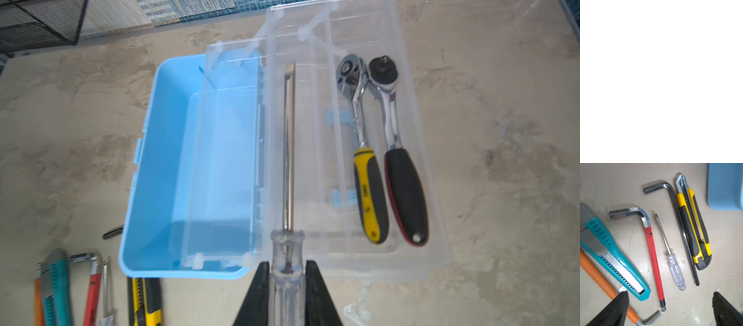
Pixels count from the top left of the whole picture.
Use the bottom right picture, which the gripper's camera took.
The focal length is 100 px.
[request] So how far away from us is the teal cutter at <609, 251> in this picture? Give it in mm.
[reply] 139 mm
[request] Sideways and up-down adjustment to point the claw at the teal cutter at <609, 251>? Give it in mm.
[reply] 79 mm left / 10 mm up
[request] Would you say the orange hex key at <591, 267> is left or right of the gripper?
[reply] Left
